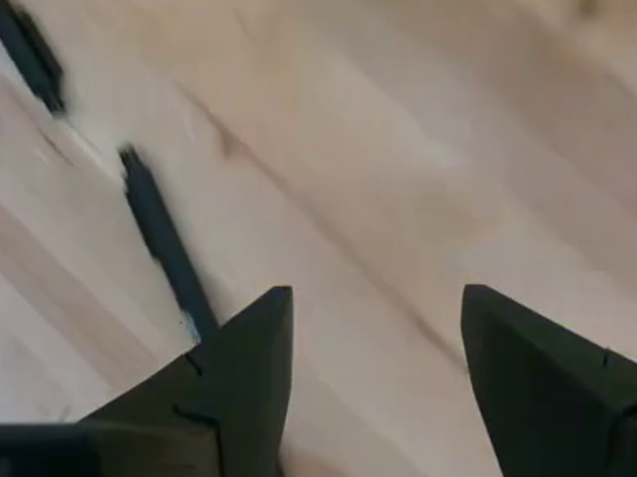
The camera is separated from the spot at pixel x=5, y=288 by 23 centimeters.
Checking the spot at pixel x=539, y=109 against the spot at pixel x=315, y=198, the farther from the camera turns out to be the spot at pixel x=315, y=198.
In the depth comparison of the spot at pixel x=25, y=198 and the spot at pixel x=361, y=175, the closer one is the spot at pixel x=361, y=175.
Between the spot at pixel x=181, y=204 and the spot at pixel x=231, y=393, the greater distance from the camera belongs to the spot at pixel x=181, y=204.
